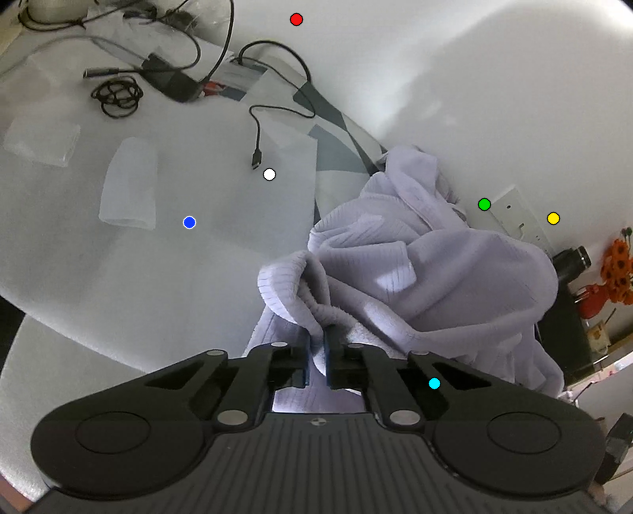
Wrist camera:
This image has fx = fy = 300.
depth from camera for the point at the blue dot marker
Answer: 186 mm
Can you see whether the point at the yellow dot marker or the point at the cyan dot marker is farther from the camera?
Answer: The point at the yellow dot marker
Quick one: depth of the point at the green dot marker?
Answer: 604 mm
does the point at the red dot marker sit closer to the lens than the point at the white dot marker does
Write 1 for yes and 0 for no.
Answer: 0
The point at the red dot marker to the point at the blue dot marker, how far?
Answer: 408 mm
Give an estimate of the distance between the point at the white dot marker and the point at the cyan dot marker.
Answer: 243 mm
